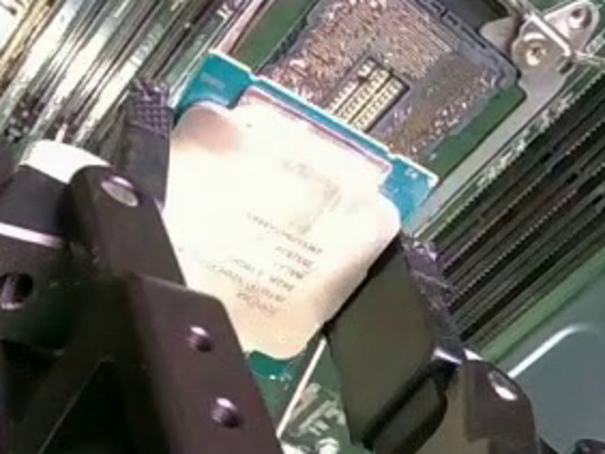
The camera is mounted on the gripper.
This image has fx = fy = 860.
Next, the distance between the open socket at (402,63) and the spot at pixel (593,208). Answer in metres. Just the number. 0.070
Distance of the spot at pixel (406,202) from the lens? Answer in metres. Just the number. 0.149
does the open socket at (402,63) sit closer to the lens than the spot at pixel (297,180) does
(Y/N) N
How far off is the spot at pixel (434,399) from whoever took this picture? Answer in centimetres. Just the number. 12.3
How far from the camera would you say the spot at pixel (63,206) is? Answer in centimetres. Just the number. 10.8
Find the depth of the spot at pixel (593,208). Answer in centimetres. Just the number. 24.4
